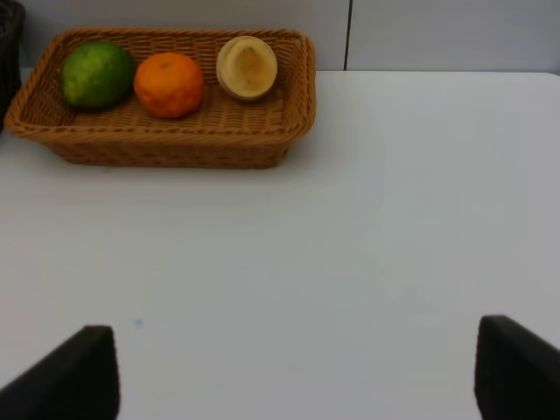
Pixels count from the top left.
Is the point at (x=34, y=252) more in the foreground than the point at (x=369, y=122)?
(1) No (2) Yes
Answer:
2
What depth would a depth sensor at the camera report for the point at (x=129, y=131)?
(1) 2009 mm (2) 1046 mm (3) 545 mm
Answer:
3
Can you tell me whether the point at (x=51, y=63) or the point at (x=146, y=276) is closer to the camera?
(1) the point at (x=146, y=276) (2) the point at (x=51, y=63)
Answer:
1
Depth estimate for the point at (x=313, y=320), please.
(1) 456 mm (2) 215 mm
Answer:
1
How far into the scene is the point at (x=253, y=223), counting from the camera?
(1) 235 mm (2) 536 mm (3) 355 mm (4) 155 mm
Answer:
2
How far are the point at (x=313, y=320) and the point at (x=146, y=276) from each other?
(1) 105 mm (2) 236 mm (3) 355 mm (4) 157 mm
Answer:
4
